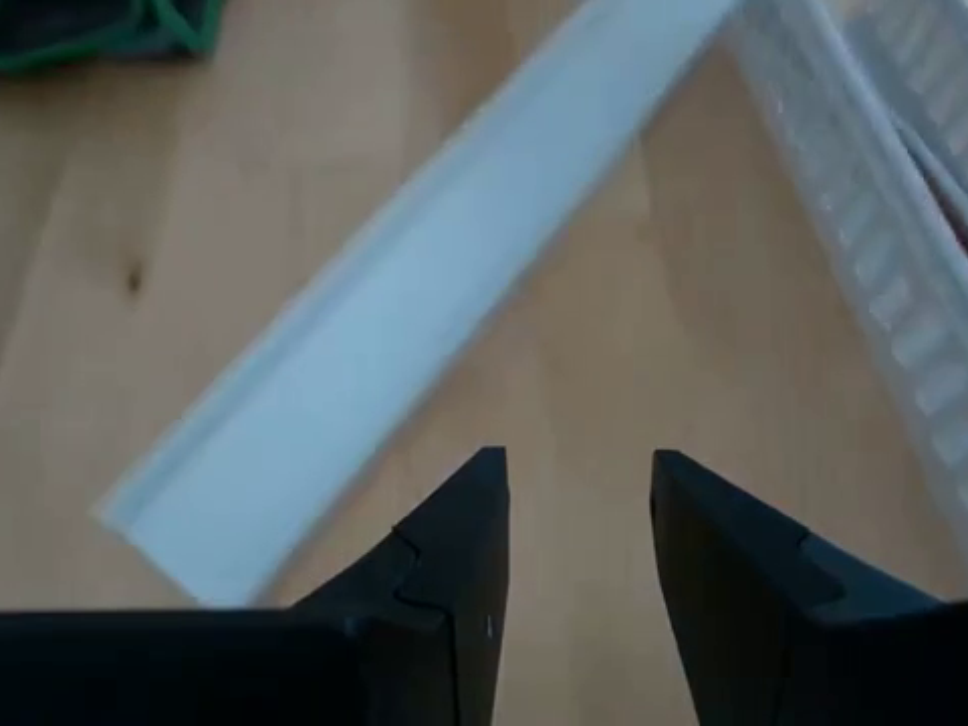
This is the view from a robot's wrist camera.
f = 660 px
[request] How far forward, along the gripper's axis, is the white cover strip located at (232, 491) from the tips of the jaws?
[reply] Only counting the approach direction, the white cover strip located at (232, 491) is forward of the fingertip plane by 0.064 m.
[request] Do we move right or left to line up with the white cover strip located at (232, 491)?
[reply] The white cover strip located at (232, 491) lies to the gripper's left.
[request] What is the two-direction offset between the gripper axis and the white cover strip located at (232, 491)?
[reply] Aligning the claw with the white cover strip located at (232, 491) in the tool frame takes 0.088 m left and 0.042 m down.
